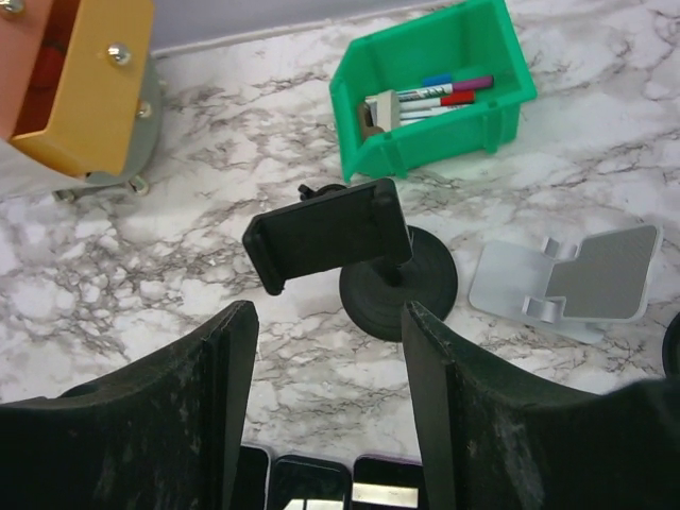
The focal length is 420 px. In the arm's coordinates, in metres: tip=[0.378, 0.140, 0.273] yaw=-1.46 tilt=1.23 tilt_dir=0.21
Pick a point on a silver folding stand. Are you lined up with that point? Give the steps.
Silver folding stand: at (579, 278)
Where the gripper would land if lowered vertically: (419, 368)
Offset right in the image: about 0.126 m
Offset up in the image: about 0.050 m
Image right, in the arm's axes = (cos(yaw), sin(yaw)) = (cos(-1.46), sin(-1.46)) = (0.111, -0.994)
Image up, in the arm's axes = (-sin(yaw), cos(yaw)) = (0.994, 0.111)
Move = offset right * image right + offset up * image up = 0.126 * (0.111, -0.994) + 0.050 * (0.994, 0.111) = (0.064, -0.120) m
Target = tip + move = (0.378, 0.140) + (0.064, -0.120) = (0.442, 0.020) m
Distance to move = sqrt(0.064^2 + (-0.120)^2) = 0.136 m
Lined up (within 0.02 m)? 0.136 >= 0.02, so no
